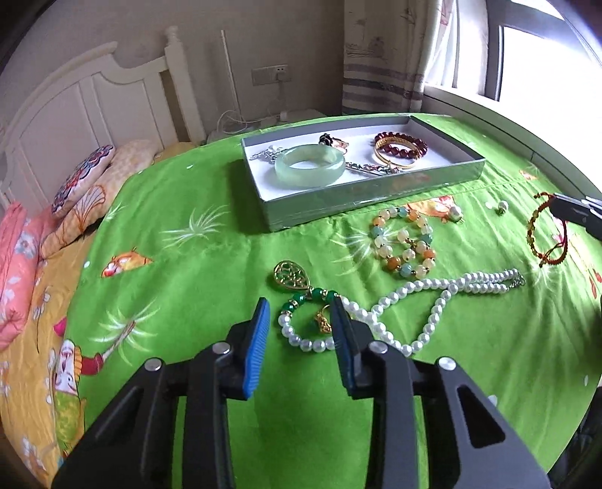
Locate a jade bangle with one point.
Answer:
(309, 164)

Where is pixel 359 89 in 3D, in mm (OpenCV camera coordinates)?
(215, -575, 682)

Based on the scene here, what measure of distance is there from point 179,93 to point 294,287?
0.993 m

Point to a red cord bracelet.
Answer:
[546, 237]

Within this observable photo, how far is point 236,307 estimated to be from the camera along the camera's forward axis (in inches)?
5.84

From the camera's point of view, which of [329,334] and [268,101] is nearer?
[329,334]

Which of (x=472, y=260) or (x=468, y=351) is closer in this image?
(x=468, y=351)

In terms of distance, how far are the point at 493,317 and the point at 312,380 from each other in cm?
13.6

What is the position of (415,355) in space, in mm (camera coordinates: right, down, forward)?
(69, 64, 115)

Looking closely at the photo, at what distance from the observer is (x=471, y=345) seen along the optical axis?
0.110 metres

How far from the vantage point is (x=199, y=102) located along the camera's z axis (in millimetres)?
800

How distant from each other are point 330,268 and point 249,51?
1.037 metres

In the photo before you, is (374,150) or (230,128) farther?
(230,128)

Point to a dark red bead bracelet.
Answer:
(422, 147)

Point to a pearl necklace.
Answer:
(452, 290)

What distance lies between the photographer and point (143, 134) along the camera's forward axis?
766 millimetres

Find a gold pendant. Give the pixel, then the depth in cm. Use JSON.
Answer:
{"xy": [292, 277], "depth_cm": 15.8}

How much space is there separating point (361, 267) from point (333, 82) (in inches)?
43.63

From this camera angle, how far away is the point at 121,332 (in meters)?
0.133

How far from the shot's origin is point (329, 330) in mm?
130

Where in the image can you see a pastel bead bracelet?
[405, 243]

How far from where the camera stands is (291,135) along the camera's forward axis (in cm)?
30.1

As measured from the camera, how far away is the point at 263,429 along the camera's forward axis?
0.095 m
